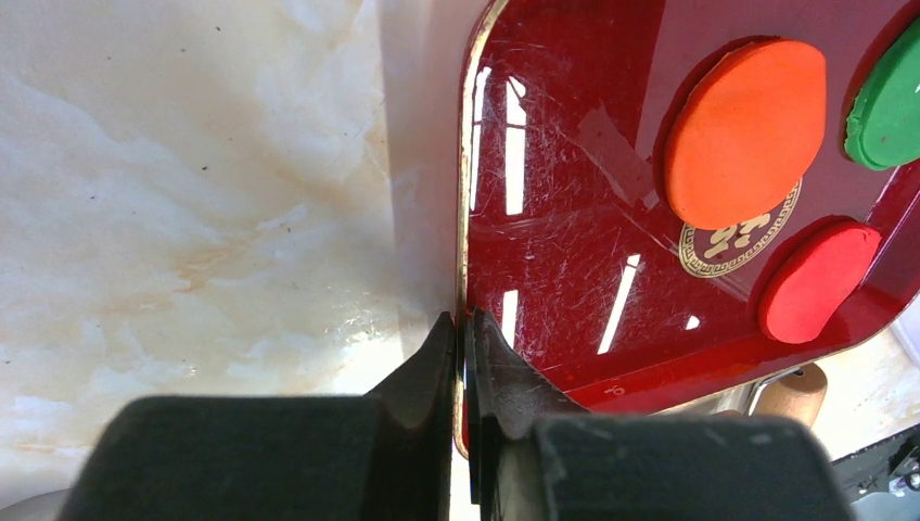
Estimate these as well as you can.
Operator: Relative to the green disc at pixel (x=883, y=119), is the camera's pointing error a leftward one?
Robot: yes
Operator: Would packing the green disc at pixel (x=883, y=119) away shrink the tally of items left of the gripper in the camera's view?
Robot: no
